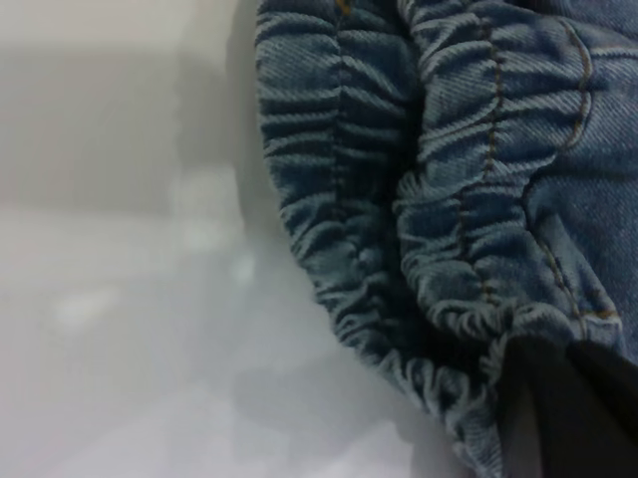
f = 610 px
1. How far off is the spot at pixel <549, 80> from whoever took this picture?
The z-distance from the camera to the spot at pixel <549, 80> is 142 mm.
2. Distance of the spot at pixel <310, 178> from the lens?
The distance from the camera to the spot at pixel <310, 178> is 144 mm.
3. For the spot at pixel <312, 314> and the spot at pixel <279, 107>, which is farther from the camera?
When the spot at pixel <312, 314> and the spot at pixel <279, 107> are compared by camera distance, the farther is the spot at pixel <312, 314>.
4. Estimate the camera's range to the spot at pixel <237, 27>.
The distance between the lens and the spot at pixel <237, 27> is 151 mm.
